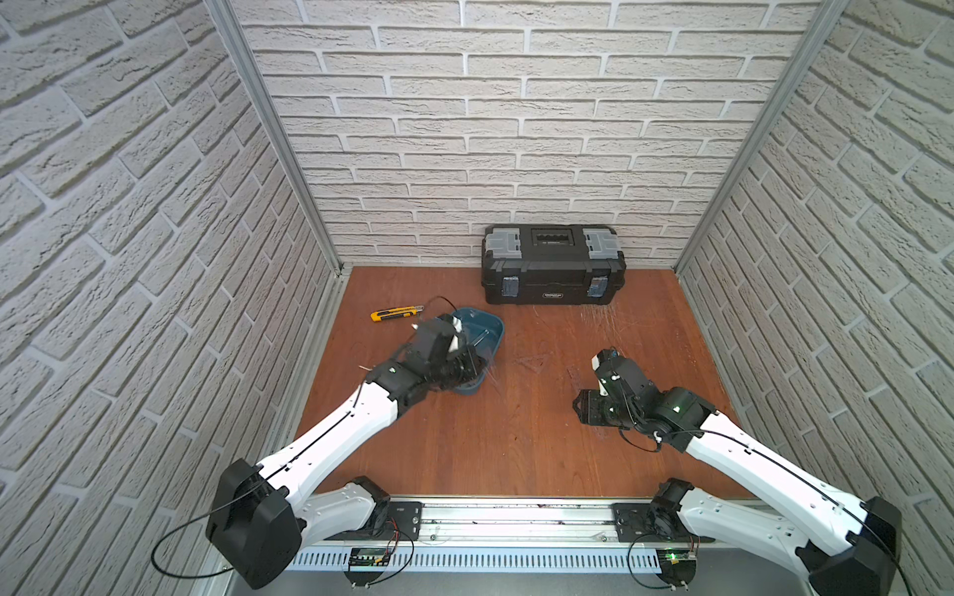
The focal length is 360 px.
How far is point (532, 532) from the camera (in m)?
0.750
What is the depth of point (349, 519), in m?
0.593
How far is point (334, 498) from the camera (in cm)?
57.7
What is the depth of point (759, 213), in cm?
90.5
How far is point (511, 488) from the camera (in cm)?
80.0
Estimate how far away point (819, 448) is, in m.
0.741
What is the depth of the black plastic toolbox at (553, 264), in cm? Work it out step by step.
Opposite edges: (553, 223), (553, 305)
Real span ≈ 24.9 cm
Apparent span = 305 − 223 = 82 px
Distance = focal length × real span ÷ apparent span = 360 × 24.9 ÷ 82 = 109.3 cm
